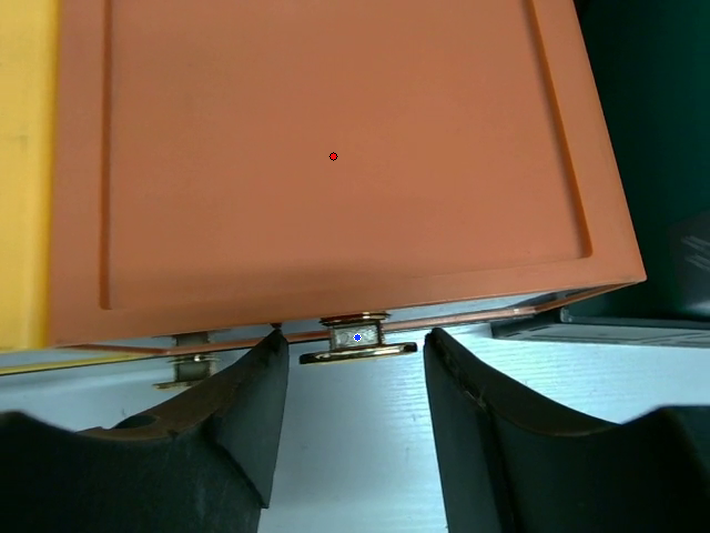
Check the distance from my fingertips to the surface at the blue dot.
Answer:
20 millimeters
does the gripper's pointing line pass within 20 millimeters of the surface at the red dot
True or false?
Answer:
False
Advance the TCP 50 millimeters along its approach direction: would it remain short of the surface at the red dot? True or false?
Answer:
False
